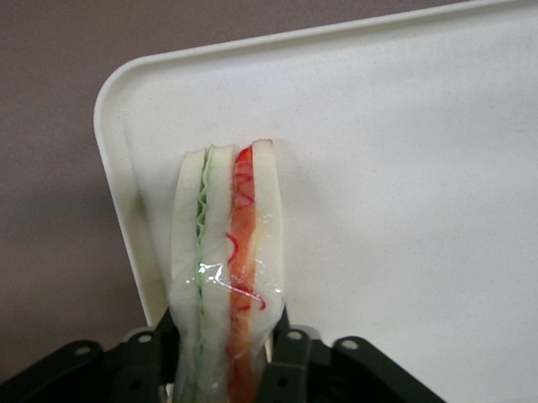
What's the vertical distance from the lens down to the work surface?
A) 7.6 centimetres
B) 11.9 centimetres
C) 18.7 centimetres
C)
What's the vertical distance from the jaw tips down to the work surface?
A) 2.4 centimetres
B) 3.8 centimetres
B)
